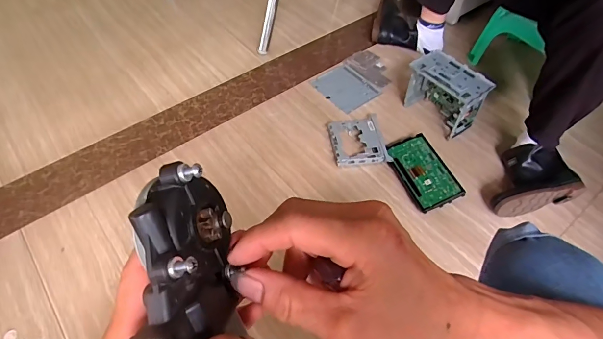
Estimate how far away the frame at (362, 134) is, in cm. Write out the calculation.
Opposite edges: (332, 148), (383, 137)
Real size ~ 14.3 cm
Size in pixels = sqrt((383 - 332)**2 + (148 - 137)**2) = 52 px
Focal length ~ 370 px
Distance from the camera = focal length * real size / size in pixels = 370 * 14.3 / 52 = 101.8 cm
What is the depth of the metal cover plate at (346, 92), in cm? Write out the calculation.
Opposite edges: (311, 82), (380, 92)
Real size ~ 21.8 cm
Size in pixels = sqrt((380 - 311)**2 + (92 - 82)**2) = 70 px
Distance from the camera = focal length * real size / size in pixels = 370 * 21.8 / 70 = 115.2 cm
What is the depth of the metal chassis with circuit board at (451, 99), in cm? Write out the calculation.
Opposite edges: (409, 63), (480, 108)
Real size ~ 23.0 cm
Size in pixels = sqrt((480 - 409)**2 + (108 - 63)**2) = 84 px
Distance from the camera = focal length * real size / size in pixels = 370 * 23.0 / 84 = 101.3 cm
